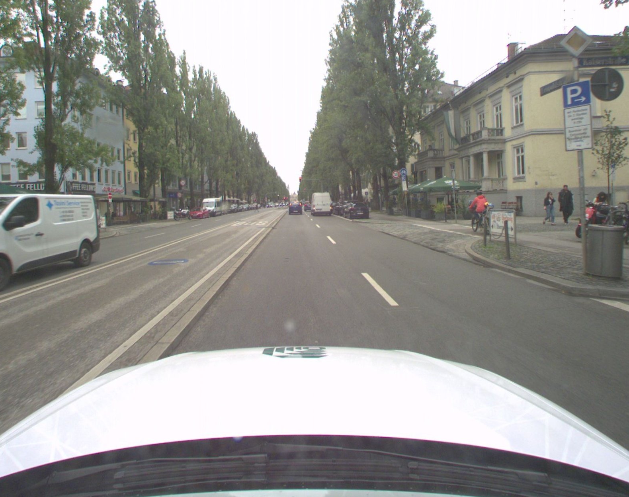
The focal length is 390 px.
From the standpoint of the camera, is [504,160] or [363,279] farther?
[504,160]

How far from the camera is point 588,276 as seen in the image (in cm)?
706

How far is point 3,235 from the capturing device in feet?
23.6

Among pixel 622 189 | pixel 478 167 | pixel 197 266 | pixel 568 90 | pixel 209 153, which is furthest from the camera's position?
pixel 209 153

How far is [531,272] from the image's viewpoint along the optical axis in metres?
7.76

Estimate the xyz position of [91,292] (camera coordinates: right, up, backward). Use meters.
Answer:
(-3.73, -0.72, -6.31)

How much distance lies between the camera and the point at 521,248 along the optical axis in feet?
36.3

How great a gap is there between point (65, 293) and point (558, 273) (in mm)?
8670

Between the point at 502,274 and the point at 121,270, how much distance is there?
812cm

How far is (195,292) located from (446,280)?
452 centimetres

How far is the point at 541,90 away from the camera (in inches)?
306

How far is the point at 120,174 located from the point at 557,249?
49.2 meters

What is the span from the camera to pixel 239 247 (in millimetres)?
12233

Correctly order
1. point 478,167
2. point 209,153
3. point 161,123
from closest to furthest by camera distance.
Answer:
1. point 478,167
2. point 161,123
3. point 209,153

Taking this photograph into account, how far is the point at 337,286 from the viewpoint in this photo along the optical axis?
23.0 ft

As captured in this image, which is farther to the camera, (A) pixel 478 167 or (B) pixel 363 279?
(A) pixel 478 167

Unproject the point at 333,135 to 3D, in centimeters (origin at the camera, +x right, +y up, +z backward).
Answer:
(259, 1651, -5614)

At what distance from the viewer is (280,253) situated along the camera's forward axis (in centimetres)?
1158

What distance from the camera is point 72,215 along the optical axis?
9.48 m

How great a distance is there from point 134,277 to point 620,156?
26141mm

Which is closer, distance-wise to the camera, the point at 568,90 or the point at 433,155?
the point at 568,90

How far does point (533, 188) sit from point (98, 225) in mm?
26607

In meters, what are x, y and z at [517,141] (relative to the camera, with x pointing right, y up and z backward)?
(14.48, 7.62, -28.15)
